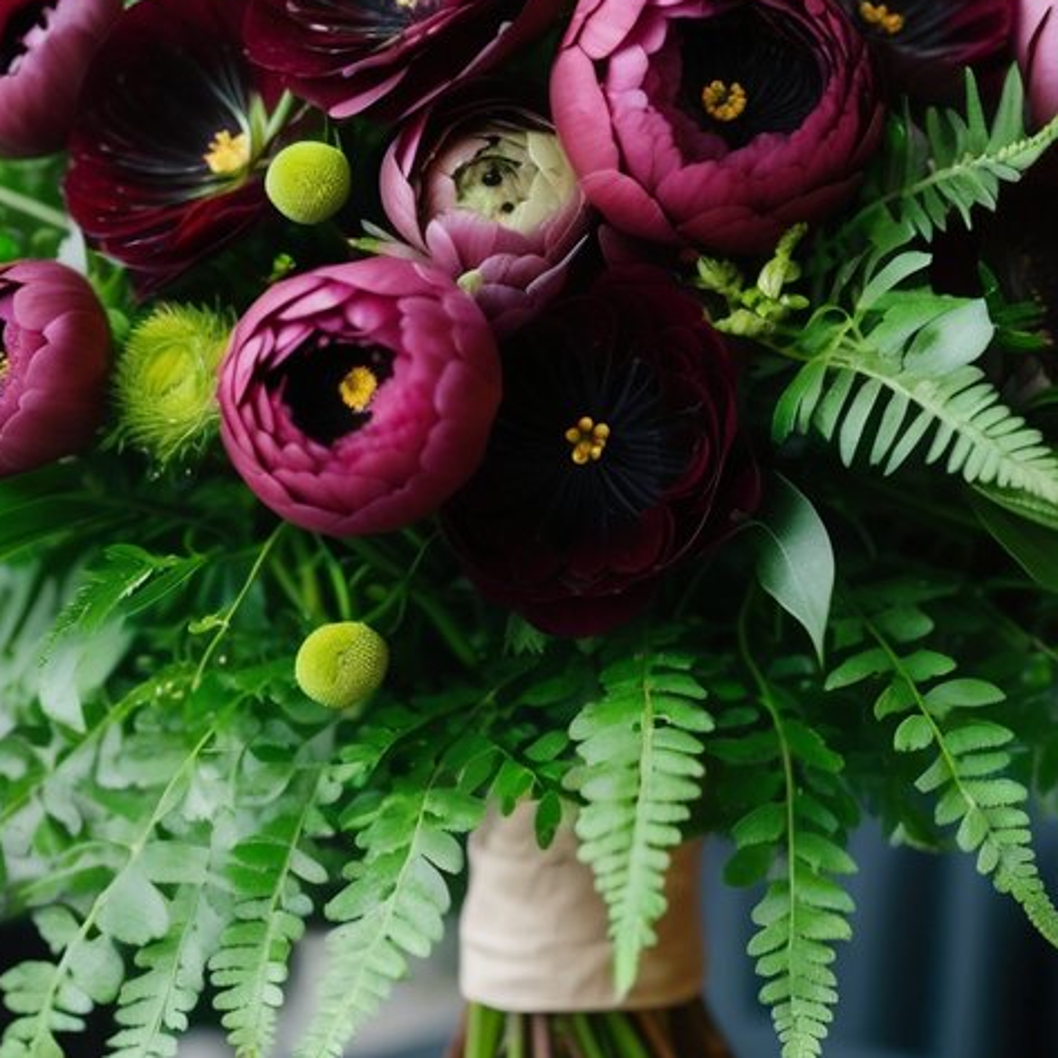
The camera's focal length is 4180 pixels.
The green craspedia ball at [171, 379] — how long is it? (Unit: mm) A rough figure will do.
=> 37
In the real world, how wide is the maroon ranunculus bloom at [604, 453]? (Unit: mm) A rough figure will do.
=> 84
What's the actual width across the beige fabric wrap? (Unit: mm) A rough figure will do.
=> 62
